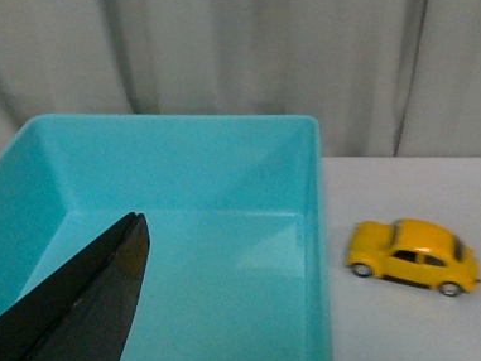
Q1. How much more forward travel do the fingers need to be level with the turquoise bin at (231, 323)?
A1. 166 millimeters.

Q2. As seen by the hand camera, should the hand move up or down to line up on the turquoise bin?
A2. Down.

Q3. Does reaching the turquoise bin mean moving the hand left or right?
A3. Left.

